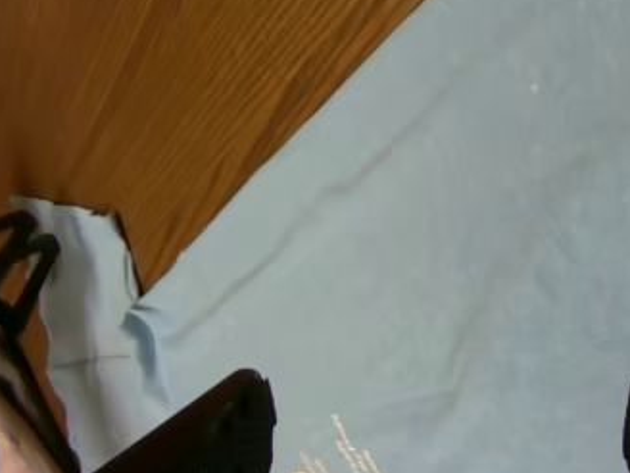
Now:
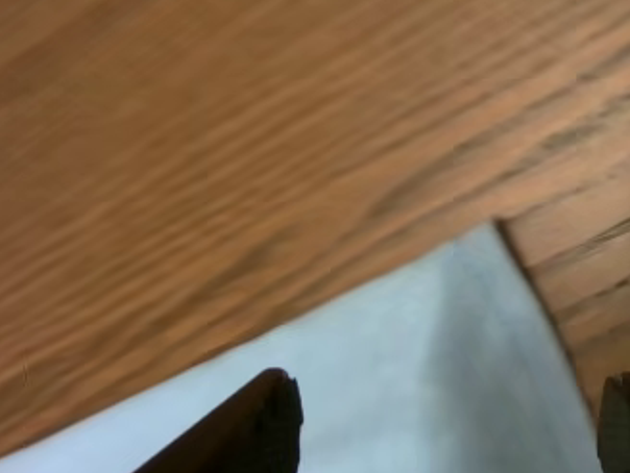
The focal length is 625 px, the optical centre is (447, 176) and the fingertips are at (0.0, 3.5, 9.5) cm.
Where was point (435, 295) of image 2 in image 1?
out of view
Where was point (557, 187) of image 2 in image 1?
out of view
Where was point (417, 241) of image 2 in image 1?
out of view
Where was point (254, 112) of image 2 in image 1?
out of view
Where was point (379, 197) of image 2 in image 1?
out of view
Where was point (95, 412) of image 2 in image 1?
[348, 76]
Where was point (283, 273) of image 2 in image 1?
out of view
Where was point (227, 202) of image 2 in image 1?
out of view
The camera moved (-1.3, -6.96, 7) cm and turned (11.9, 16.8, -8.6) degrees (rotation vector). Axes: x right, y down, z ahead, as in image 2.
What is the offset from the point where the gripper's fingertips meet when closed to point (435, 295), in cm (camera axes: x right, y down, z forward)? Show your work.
Same point in image 1: out of view, so can't triangulate
Depth ≈ 14.5 cm
Right of the camera = (x - centre x) × depth / focal length = (435 - 447) × 14.5 / 625 = -0.3 cm
Down from the camera = (y - centre y) × depth / focal length = (295 - 176) × 14.5 / 625 = 2.8 cm
From the fingertips = (right, down, depth) - fingertips = (-0.3, 2.8, 14.5) - (0.0, 3.5, 9.5) = (-0.3, -0.7, 5.0) cm
Between the fingers? no
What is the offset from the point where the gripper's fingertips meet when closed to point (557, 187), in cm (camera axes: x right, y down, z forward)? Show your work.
Same point in image 1: out of view, so can't triangulate
Depth ≈ 13.5 cm
Right of the camera = (x - centre x) × depth / focal length = (557 - 447) × 13.5 / 625 = 2.4 cm
Down from the camera = (y - centre y) × depth / focal length = (187 - 176) × 13.5 / 625 = 0.2 cm
From the fingertips = (right, down, depth) - fingertips = (2.4, 0.2, 13.5) - (0.0, 3.5, 9.5) = (2.4, -3.3, 4.0) cm
Between the fingers? no
